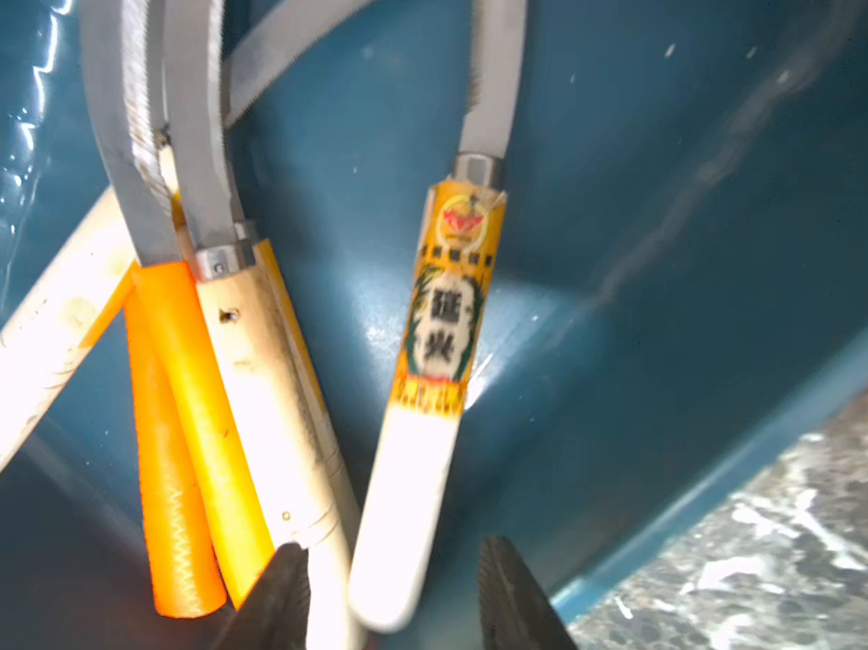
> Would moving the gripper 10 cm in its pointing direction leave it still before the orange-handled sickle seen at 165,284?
No
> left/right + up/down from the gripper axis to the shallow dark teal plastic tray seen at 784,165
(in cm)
9.7 cm right, 6.3 cm up
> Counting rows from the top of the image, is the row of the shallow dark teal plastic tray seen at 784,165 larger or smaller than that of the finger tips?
Smaller
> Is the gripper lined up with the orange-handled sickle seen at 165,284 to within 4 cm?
No
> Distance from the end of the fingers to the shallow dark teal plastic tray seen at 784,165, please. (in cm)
12.9 cm
